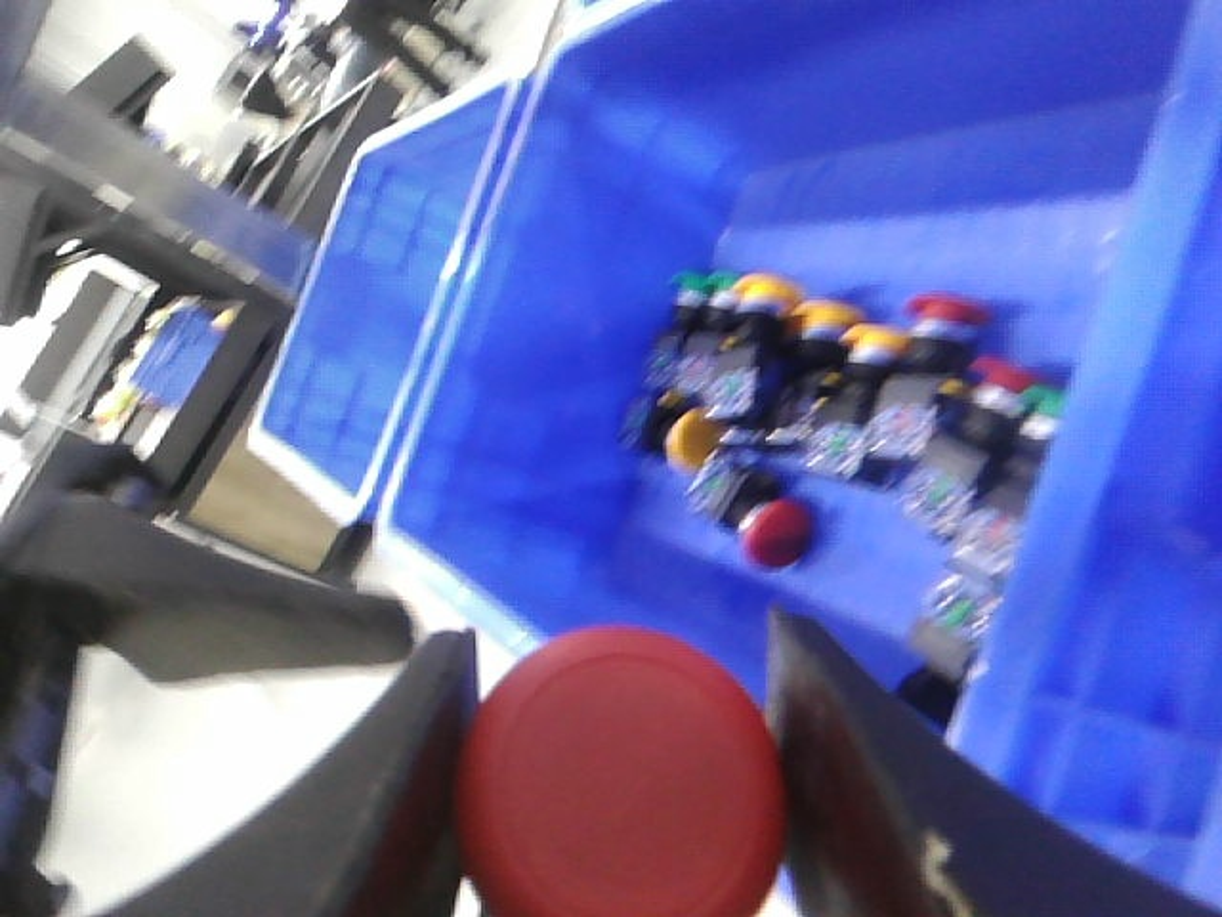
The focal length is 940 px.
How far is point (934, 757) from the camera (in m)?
0.081
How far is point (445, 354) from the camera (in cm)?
56.4
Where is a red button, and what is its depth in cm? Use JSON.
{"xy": [621, 791], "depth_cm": 9.5}
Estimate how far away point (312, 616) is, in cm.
18.1
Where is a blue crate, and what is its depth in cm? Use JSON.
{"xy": [413, 199], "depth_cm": 97.9}
